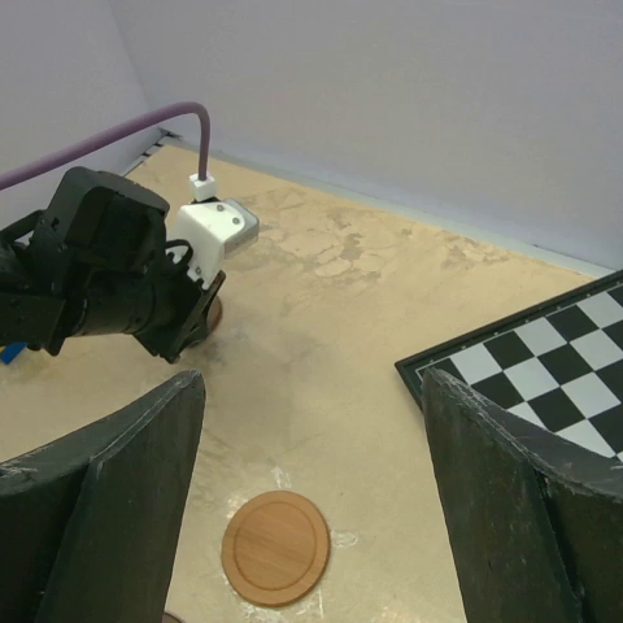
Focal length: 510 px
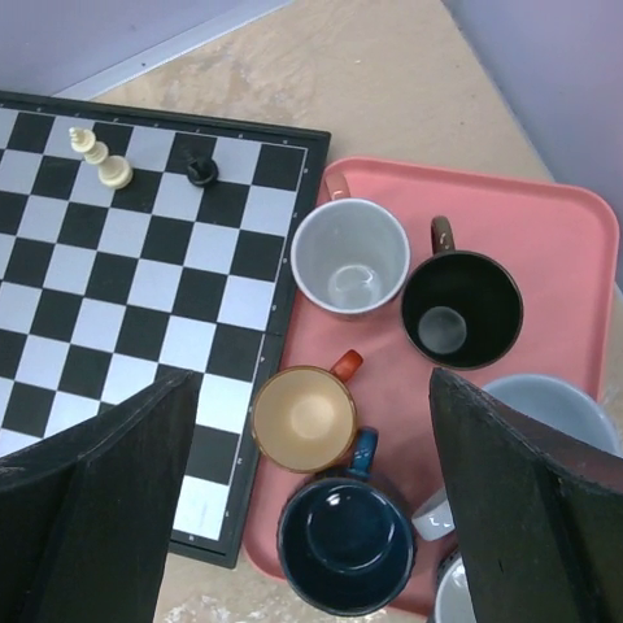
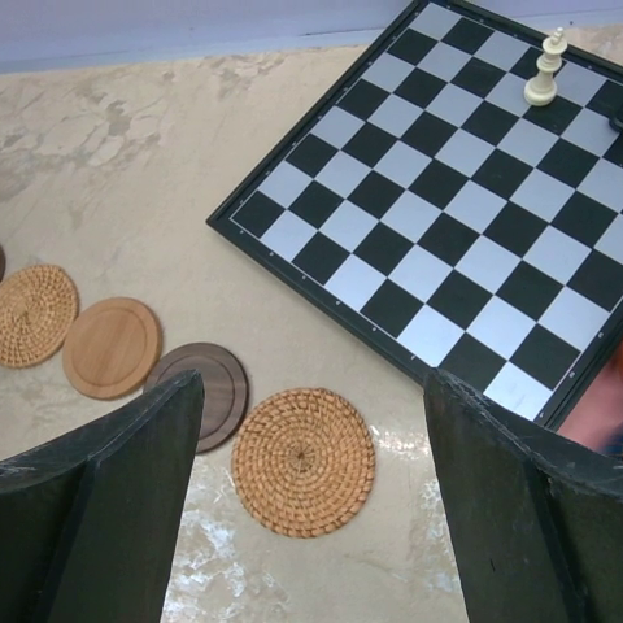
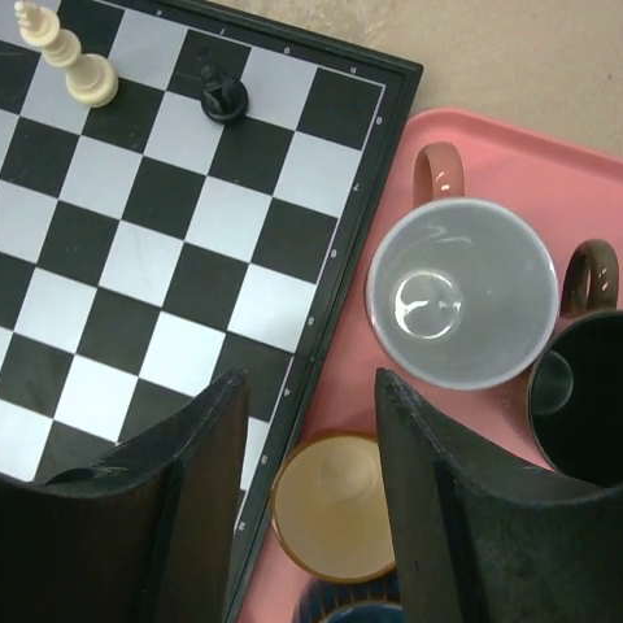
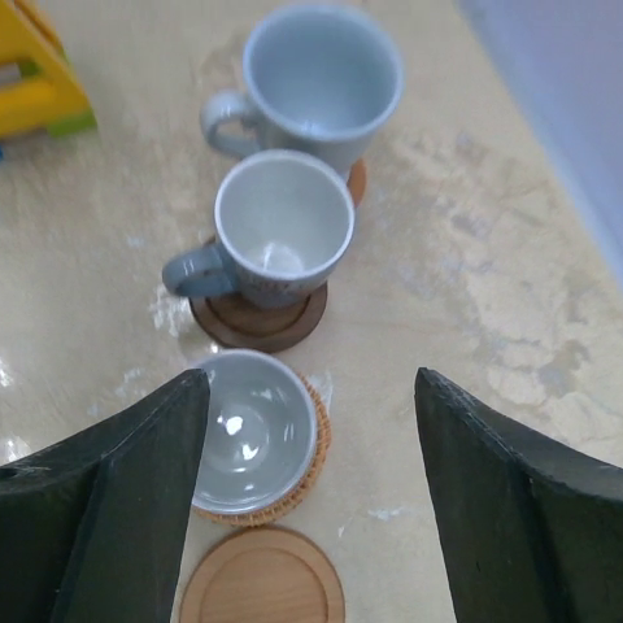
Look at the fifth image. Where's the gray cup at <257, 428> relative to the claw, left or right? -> Left
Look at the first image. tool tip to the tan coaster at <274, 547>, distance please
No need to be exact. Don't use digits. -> Thirteen inches
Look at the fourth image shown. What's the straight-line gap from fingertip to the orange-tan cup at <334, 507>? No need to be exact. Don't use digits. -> Four inches
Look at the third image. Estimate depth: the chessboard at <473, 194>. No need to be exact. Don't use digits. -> Sixteen inches
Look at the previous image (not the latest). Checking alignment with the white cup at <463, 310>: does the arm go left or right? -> Right
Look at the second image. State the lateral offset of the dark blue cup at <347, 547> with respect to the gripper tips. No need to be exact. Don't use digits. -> Right: one inch
